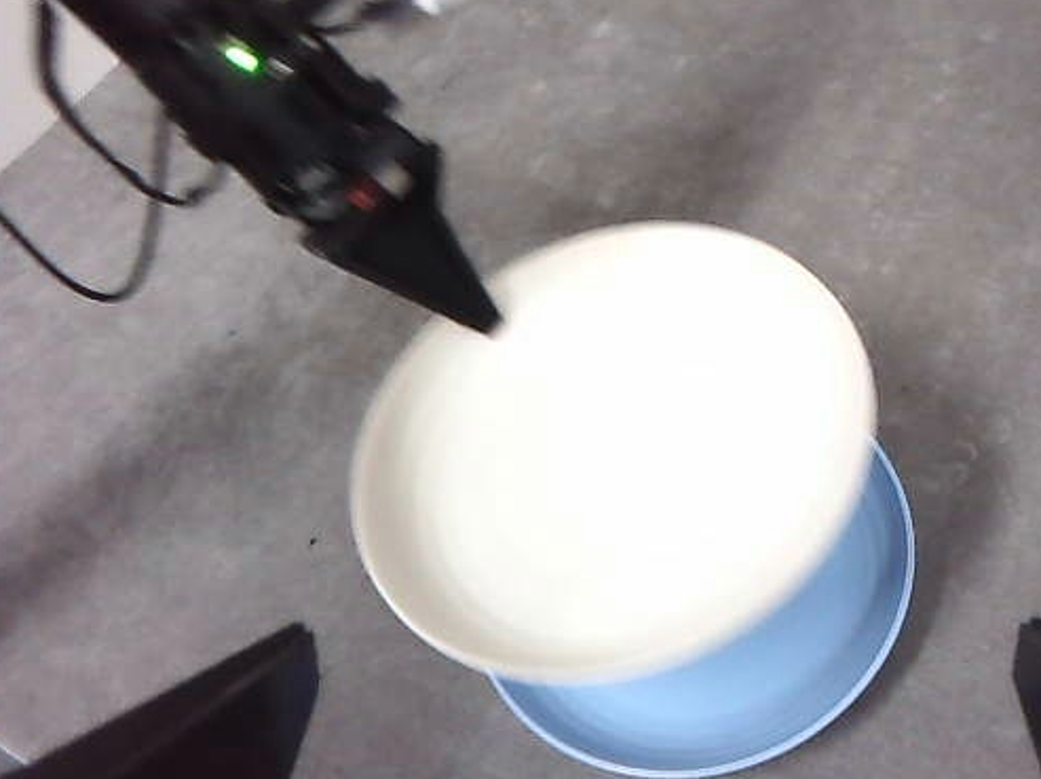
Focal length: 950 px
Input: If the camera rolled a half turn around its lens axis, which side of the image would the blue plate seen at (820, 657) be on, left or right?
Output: Left
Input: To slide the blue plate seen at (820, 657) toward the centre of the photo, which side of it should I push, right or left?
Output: Right
